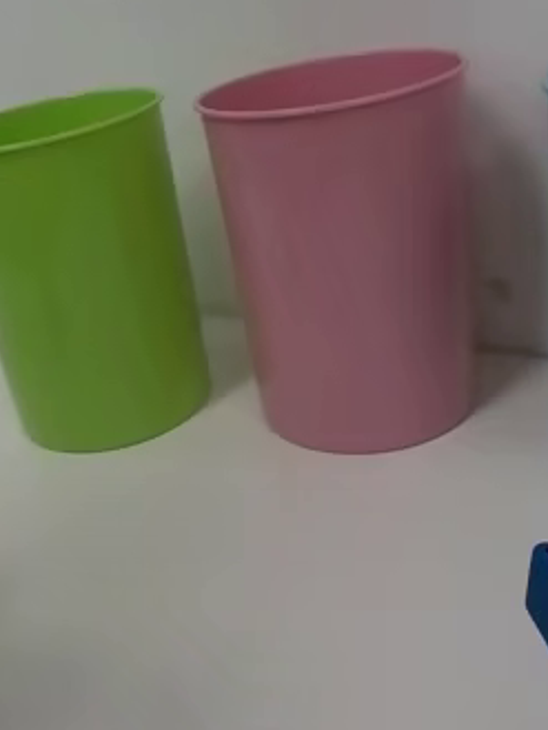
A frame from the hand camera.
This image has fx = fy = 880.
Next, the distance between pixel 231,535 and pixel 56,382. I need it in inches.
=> Around 6.6 in, point to point.
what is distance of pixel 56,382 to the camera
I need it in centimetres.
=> I'd say 58.2 cm.
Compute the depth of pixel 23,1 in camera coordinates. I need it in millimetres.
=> I'd say 722 mm.
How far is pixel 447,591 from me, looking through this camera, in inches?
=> I'd say 17.6 in.
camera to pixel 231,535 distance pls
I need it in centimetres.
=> Approximately 50.6 cm.
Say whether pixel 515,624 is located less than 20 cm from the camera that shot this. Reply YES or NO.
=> NO
